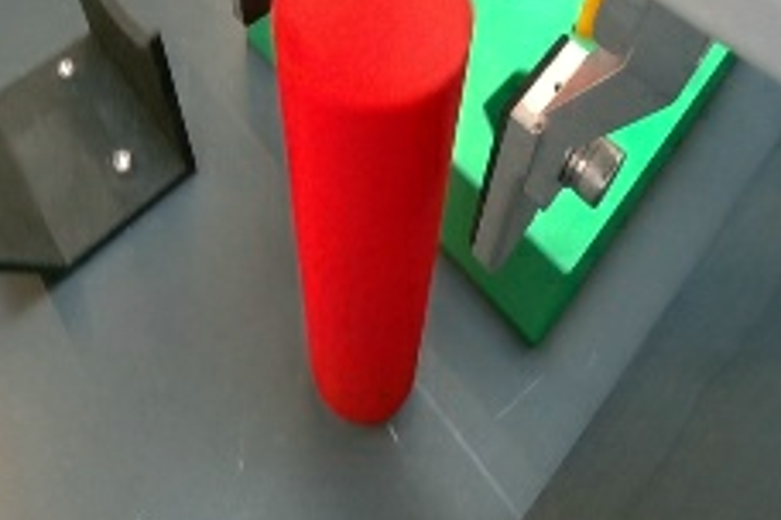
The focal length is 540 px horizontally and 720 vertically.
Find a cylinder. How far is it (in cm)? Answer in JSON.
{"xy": [371, 29], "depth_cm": 12.7}
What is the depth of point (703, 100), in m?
0.295
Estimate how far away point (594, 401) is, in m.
0.238
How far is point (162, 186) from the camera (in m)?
0.290
